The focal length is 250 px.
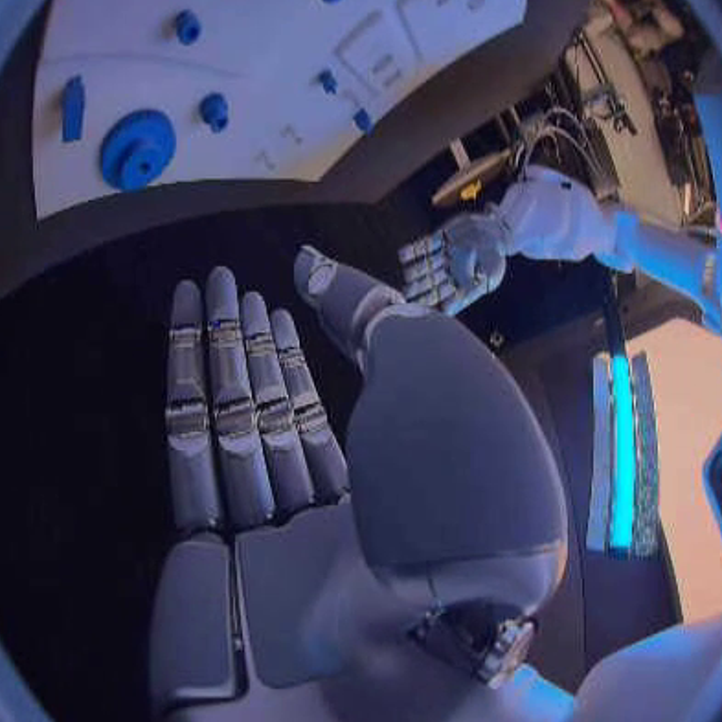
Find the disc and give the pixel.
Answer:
[138,146]

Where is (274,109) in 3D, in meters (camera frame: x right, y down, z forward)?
(-0.084, -0.197, 0.185)

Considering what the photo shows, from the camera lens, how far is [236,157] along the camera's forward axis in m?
0.212

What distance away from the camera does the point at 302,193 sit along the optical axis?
408 millimetres

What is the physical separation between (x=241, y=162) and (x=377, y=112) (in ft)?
0.657

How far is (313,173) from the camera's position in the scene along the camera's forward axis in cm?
35.5

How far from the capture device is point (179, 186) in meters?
0.192

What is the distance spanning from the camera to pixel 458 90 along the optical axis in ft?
1.021

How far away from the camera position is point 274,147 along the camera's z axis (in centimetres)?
24.1

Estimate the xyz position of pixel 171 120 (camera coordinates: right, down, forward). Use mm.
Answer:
(-144, -147, 120)

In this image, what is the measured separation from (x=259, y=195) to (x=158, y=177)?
0.181 metres

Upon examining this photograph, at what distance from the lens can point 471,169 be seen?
4.177ft

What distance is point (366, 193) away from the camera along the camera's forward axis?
0.618 meters

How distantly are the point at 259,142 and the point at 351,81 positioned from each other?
0.115m

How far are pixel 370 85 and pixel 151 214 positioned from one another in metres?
0.271

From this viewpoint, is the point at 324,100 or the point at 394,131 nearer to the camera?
the point at 324,100
